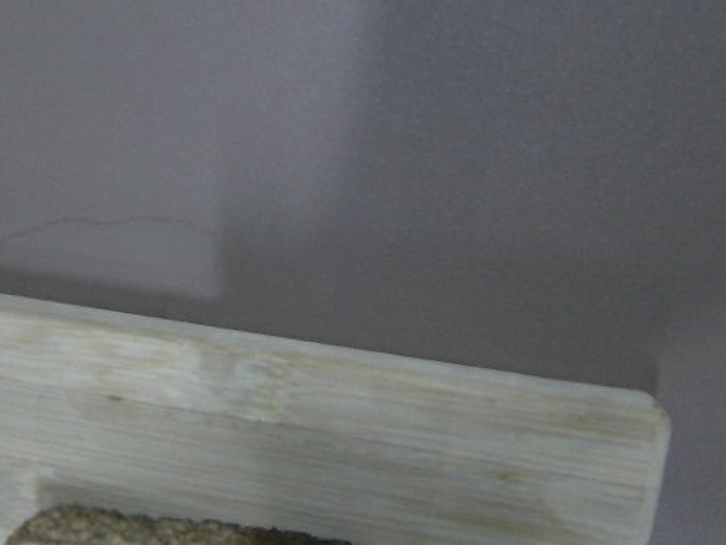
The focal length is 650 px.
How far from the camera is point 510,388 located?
0.161 meters

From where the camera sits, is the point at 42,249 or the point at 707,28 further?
the point at 42,249

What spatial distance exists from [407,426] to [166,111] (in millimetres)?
106

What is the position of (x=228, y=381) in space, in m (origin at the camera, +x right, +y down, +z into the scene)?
(-0.035, 0.028, 0.168)

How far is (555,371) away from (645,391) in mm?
23

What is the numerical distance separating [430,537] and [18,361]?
0.119m

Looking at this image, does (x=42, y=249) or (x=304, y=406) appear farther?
(x=42, y=249)

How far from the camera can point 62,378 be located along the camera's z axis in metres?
0.174

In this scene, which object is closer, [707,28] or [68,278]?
[707,28]

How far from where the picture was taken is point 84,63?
0.176 m

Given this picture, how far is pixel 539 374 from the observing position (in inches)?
6.86

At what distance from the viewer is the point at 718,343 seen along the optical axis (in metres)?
0.167

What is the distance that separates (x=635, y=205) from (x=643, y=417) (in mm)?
51

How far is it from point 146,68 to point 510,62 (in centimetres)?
9.6

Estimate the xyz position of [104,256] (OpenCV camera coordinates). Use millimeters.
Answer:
(-75, -5, 185)

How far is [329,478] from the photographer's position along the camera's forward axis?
0.553ft

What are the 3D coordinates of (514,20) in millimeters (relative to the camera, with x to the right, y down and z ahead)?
(37, -62, 159)

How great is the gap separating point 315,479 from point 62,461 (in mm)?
72

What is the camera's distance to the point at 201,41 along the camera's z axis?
0.559 ft

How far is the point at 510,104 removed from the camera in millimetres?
163

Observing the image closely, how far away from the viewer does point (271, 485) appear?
0.171 m
